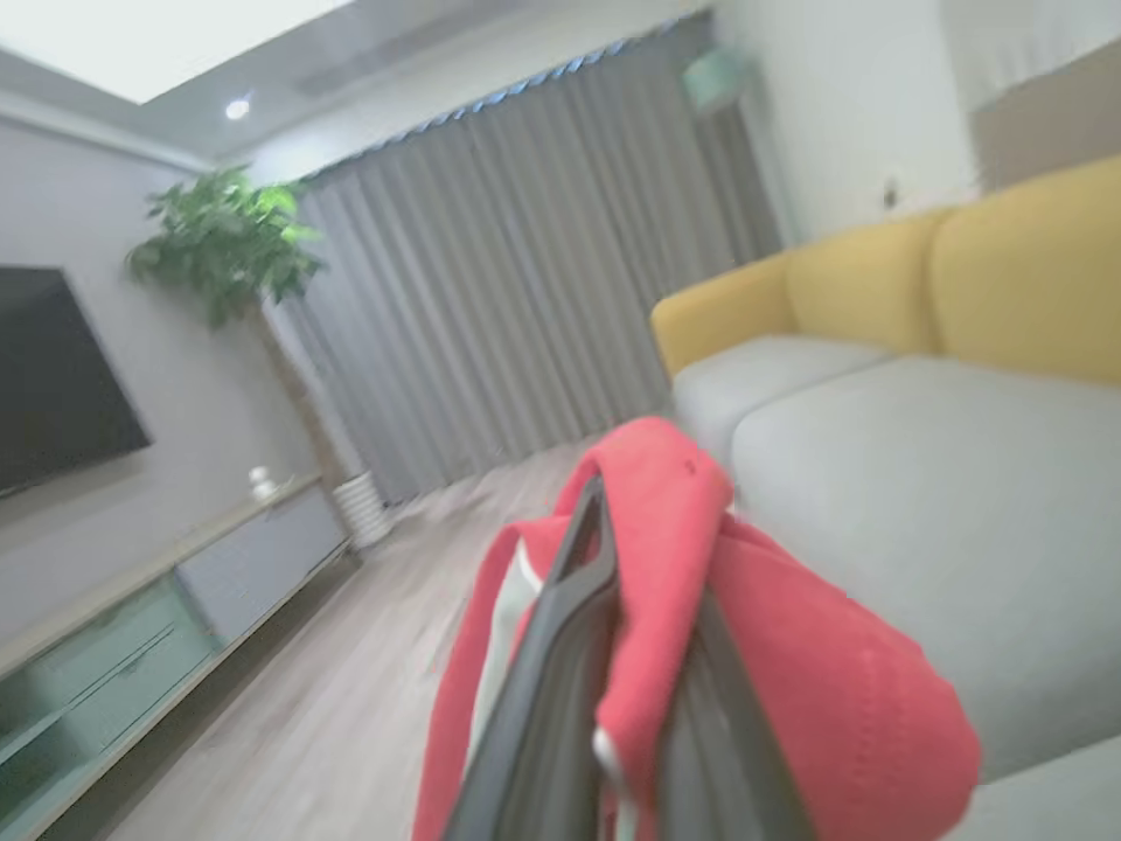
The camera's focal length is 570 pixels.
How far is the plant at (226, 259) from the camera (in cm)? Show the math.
Physical size ≈ 62.0 cm
Opposite edges: (197, 180), (246, 311)
Apparent size = √((246 - 197)² + (311 - 180)²) = 140 px
Depth = focal length · physical size / apparent size = 570 · 62.0 / 140 = 252.4 cm
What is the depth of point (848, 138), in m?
2.234
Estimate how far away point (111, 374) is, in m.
2.044
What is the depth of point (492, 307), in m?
3.538
